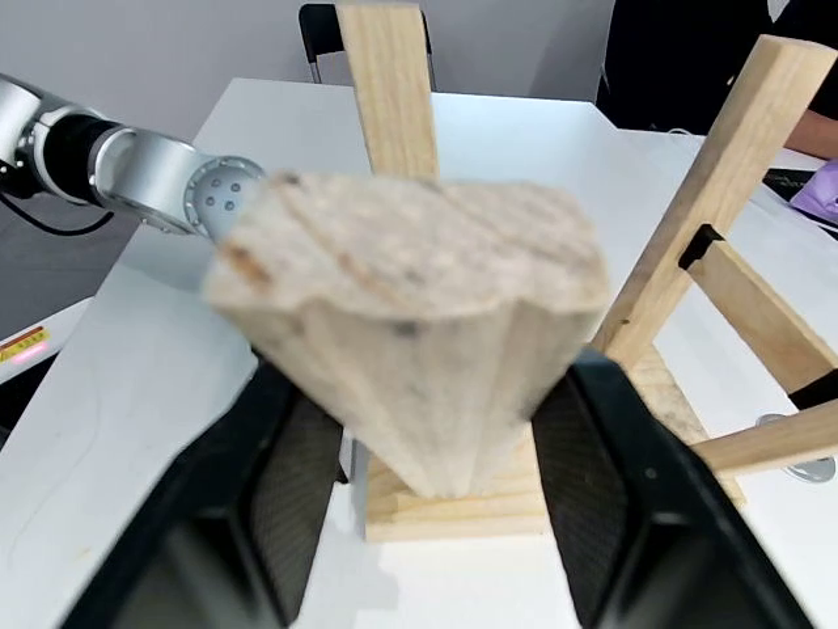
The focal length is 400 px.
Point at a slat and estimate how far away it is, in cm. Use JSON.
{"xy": [623, 333], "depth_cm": 24.7}
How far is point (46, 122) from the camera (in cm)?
26.0
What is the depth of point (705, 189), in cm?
19.3
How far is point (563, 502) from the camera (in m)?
0.074
